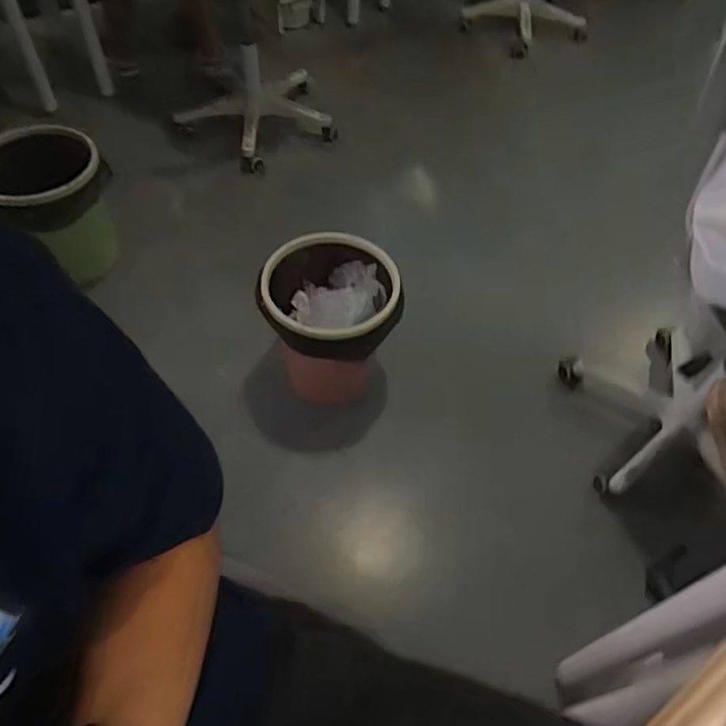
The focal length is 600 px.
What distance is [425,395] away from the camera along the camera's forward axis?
1.67 m

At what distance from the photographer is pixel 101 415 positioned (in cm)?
132.9

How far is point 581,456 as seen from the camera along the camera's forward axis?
1.45 m

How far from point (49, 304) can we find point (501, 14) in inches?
77.15

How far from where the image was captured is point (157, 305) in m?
1.49

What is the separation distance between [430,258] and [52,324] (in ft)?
4.09

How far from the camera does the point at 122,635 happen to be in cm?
33.1

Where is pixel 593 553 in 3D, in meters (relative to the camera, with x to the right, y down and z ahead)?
(0.513, 0.423, 1.336)

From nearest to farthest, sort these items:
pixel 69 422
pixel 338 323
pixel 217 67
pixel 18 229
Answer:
pixel 338 323 → pixel 69 422 → pixel 18 229 → pixel 217 67

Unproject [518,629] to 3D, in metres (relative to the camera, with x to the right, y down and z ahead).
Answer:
(0.341, 0.585, 1.320)

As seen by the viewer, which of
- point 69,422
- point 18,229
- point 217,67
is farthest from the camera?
point 217,67

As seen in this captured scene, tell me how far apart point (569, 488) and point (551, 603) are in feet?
0.88

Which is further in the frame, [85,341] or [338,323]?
[85,341]

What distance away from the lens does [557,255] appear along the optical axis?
75.35 inches

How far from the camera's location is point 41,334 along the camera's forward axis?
1378 mm

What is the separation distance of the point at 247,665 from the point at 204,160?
172.5cm

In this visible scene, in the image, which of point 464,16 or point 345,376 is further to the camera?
point 464,16

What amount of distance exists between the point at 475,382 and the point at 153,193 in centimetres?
120.4

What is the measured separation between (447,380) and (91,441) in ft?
2.95

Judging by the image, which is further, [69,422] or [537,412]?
[537,412]

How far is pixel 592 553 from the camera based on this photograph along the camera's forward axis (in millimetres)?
1338

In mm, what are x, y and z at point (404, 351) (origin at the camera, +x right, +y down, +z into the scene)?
(117, -32, 1698)

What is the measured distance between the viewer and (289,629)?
500 mm
